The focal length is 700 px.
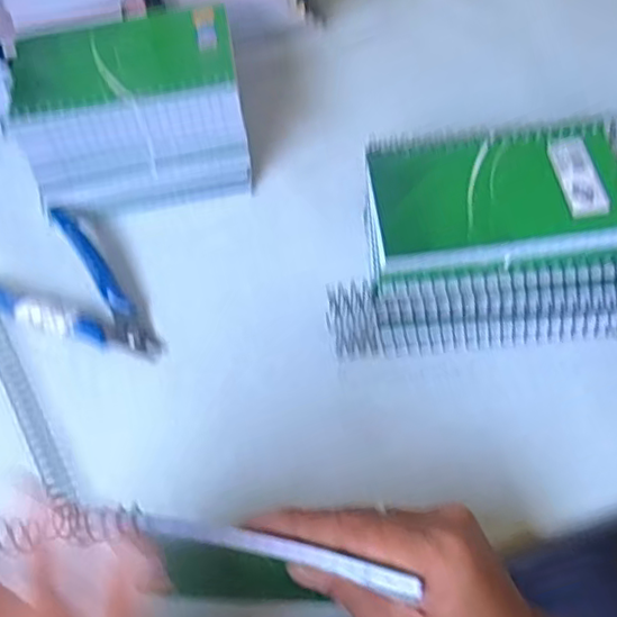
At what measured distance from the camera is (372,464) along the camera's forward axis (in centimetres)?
35.7

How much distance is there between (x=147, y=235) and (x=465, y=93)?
244 millimetres

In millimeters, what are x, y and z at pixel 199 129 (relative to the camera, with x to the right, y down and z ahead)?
(-65, -107, 421)

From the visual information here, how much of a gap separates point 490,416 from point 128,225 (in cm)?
24.9

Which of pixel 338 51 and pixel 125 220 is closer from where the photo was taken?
pixel 125 220

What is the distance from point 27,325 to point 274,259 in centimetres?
14.7

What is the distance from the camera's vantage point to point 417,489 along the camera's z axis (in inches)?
13.83

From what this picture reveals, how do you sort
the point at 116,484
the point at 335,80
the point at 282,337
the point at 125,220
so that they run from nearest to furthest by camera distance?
the point at 116,484 → the point at 282,337 → the point at 125,220 → the point at 335,80

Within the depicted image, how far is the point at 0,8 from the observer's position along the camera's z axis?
16.81 inches

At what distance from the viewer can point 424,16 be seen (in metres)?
0.535

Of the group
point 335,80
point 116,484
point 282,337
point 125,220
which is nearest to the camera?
point 116,484

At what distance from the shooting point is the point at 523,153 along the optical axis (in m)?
0.378

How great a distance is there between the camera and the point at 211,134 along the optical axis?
42.4 centimetres

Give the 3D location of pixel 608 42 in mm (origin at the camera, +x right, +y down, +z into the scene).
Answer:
(211, -188, 489)

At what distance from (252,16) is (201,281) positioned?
0.629 ft

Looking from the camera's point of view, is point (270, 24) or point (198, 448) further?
point (270, 24)

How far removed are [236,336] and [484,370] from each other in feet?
0.458

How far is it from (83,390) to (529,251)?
25.0cm

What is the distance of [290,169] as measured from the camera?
462 millimetres

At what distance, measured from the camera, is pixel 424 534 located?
0.869 ft

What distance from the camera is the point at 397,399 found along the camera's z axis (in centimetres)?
37.4

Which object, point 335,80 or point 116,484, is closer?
point 116,484

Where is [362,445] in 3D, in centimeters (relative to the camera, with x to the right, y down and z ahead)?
(2.8, 7.1, 36.3)
